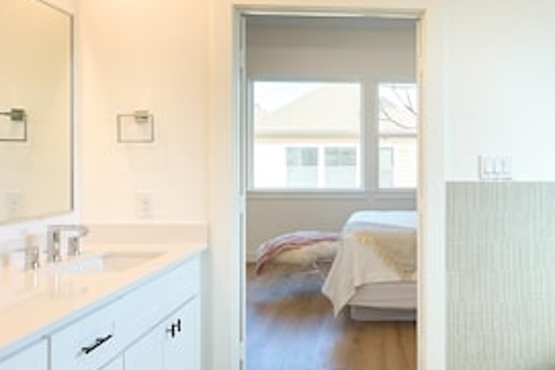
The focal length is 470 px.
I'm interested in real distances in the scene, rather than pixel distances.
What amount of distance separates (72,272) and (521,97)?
2014 millimetres

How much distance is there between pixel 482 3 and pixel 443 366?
1744 millimetres

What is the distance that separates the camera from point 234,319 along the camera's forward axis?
2362 millimetres

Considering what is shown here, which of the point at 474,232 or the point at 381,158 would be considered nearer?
the point at 474,232

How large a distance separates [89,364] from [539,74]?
2.06m

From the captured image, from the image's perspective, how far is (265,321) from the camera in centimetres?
387

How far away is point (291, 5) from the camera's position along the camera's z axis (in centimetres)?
220

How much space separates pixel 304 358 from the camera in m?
3.07

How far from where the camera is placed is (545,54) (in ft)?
6.45

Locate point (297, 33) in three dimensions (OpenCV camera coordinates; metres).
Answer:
(0.34, -1.80, 5.65)

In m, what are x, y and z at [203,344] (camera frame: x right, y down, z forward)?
(-0.27, 0.73, 2.39)

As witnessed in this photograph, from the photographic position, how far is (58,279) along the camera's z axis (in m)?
1.92

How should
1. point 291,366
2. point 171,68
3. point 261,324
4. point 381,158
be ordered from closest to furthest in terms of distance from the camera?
point 171,68, point 291,366, point 261,324, point 381,158

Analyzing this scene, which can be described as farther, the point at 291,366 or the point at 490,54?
the point at 291,366

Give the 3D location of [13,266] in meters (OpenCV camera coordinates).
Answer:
(-0.87, 0.29, 2.07)

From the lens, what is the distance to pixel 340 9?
2180 millimetres

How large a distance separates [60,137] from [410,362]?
2196 millimetres

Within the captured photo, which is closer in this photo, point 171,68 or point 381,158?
point 171,68

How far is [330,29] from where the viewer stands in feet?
18.2

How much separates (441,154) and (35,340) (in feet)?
5.19

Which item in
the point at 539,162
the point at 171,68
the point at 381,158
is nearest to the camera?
the point at 539,162

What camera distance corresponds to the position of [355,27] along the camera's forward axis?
17.9 ft

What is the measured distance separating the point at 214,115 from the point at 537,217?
5.21ft
